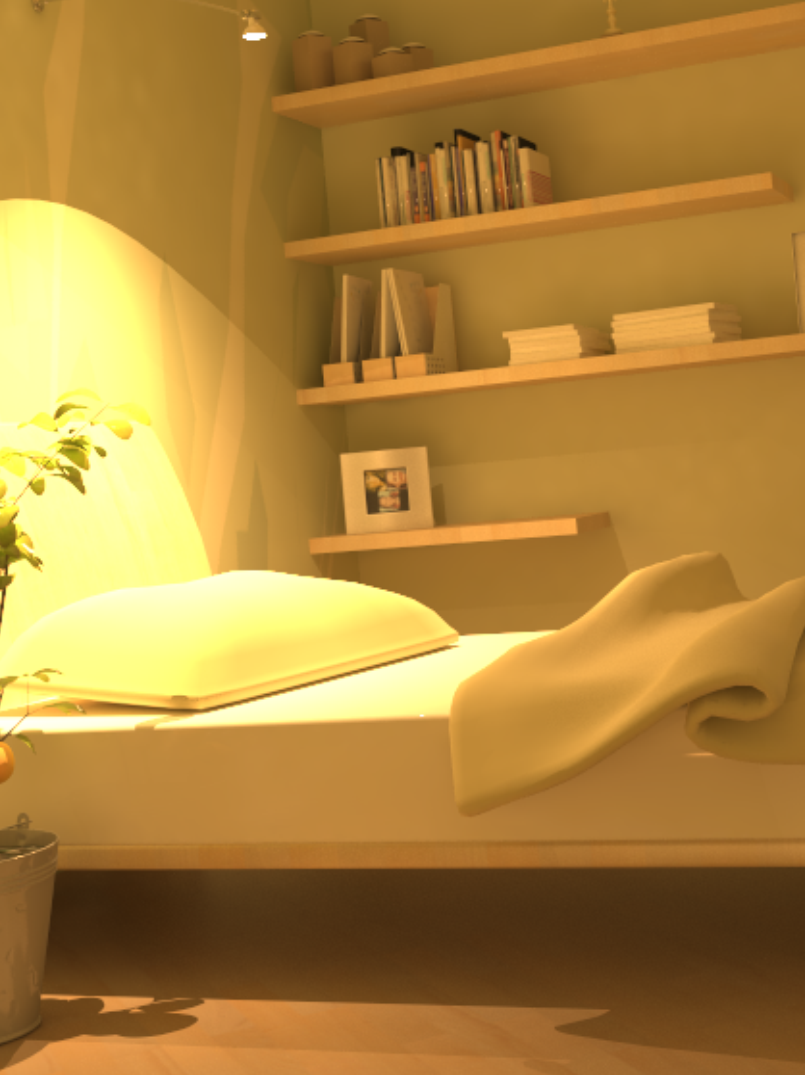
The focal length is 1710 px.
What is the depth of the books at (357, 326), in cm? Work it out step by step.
Opposite edges: (356, 276), (352, 368)
Physical span ≈ 25.2 cm
Apparent span = √((356 - 352)² + (368 - 276)²) = 92 px
Distance from the camera = focal length × physical span / apparent span = 1710 × 25.2 / 92 = 468.4 cm
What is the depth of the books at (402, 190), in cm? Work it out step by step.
Opposite edges: (402, 147), (402, 223)
Physical span ≈ 20.8 cm
Apparent span = 223 - 147 = 76 px
Distance from the camera = focal length × physical span / apparent span = 1710 × 20.8 / 76 = 468.0 cm
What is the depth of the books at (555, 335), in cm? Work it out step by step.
Opposite edges: (503, 332), (605, 334)
Physical span ≈ 26.9 cm
Apparent span = √((605 - 503)² + (334 - 332)²) = 102 px
Distance from the camera = focal length × physical span / apparent span = 1710 × 26.9 / 102 = 451.0 cm
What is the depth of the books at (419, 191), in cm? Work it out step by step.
Opposite edges: (418, 154), (422, 222)
Physical span ≈ 18.5 cm
Apparent span = √((422 - 418)² + (222 - 154)²) = 68 px
Distance from the camera = focal length × physical span / apparent span = 1710 × 18.5 / 68 = 465.2 cm
